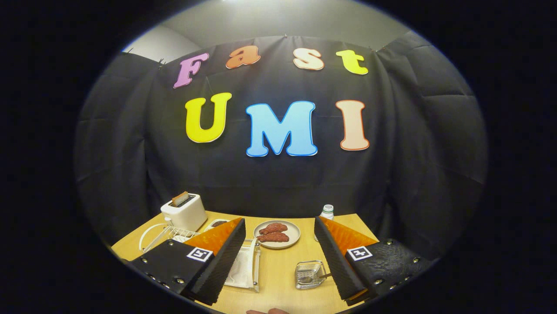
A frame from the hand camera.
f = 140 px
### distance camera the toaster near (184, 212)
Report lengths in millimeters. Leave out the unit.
454

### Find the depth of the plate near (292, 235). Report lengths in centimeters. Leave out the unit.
54

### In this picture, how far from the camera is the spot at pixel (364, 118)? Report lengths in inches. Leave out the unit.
25

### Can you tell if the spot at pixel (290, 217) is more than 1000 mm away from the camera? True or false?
false

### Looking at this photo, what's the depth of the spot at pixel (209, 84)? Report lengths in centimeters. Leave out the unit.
63

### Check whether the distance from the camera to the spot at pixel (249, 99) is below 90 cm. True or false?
true

